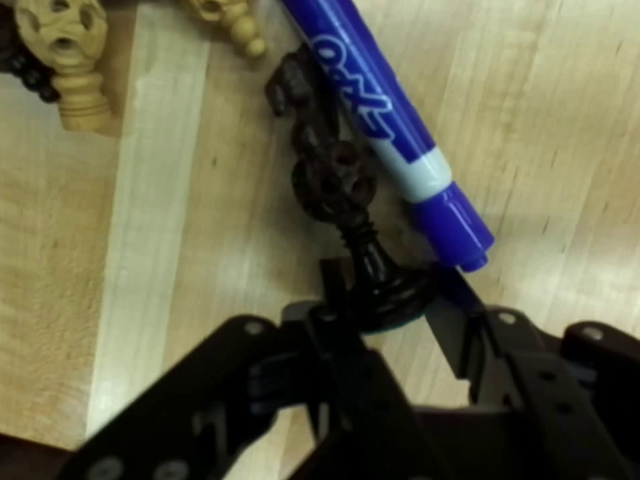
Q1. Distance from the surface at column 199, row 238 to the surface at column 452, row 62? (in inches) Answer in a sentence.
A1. Measured point to point, the surface at column 452, row 62 and the surface at column 199, row 238 are 4 inches apart.

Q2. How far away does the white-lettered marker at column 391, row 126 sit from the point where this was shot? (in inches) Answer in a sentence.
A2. In this image, the depth of the white-lettered marker at column 391, row 126 is roughly 6 inches.

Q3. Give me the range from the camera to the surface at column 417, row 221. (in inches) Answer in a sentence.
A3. From where the picture was taken, the surface at column 417, row 221 is about 6 inches away.

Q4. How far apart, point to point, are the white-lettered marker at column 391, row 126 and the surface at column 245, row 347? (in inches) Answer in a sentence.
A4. Measured point to point, the white-lettered marker at column 391, row 126 and the surface at column 245, row 347 are 3 inches apart.

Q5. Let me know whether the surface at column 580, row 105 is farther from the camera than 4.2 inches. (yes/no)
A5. yes

